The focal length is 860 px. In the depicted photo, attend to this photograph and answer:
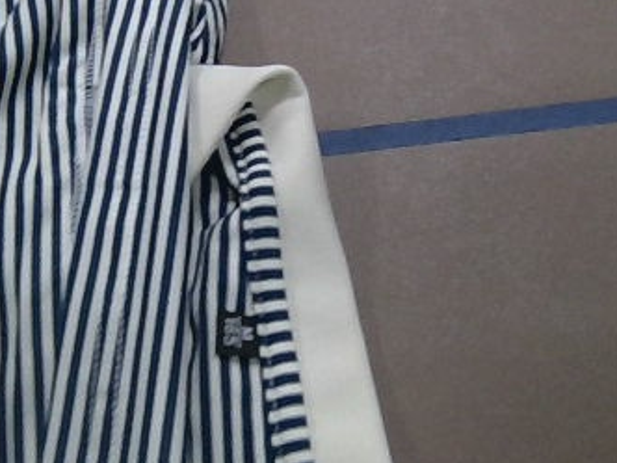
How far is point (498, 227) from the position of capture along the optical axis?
280 mm

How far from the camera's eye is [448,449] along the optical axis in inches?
9.74

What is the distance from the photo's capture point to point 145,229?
255 mm

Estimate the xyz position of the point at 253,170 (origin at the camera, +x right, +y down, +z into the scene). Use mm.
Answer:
(-17, -19, 269)

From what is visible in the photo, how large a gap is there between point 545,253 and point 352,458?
0.093 m

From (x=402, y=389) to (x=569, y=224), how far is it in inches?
3.09

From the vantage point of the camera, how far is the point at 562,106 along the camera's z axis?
0.302m

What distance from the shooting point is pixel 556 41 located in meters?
0.315

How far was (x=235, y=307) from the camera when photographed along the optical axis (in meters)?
0.253

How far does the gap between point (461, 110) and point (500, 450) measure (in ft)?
0.383

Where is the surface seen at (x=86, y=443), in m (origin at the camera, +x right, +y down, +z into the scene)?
(-0.060, 0.058, 0.228)

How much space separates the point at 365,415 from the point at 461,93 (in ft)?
0.404

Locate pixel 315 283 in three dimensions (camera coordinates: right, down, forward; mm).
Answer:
(2, 16, 257)

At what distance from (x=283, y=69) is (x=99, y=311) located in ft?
0.325

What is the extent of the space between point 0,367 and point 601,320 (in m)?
0.180

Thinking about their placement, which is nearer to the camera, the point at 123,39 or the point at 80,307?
the point at 80,307

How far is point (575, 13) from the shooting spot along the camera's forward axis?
1.054 feet

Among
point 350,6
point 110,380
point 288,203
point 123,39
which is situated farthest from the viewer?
point 350,6

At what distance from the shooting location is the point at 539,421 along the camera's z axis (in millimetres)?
252

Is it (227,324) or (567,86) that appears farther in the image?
(567,86)

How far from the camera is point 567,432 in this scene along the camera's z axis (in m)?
0.251

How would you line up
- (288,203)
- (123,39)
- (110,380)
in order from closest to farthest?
(110,380) < (288,203) < (123,39)

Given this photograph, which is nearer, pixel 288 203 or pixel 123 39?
pixel 288 203
